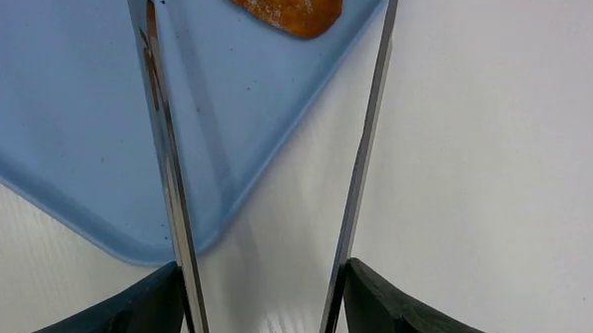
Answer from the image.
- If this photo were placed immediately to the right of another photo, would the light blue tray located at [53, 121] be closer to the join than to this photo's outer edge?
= yes
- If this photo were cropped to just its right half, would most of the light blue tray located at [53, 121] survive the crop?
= no
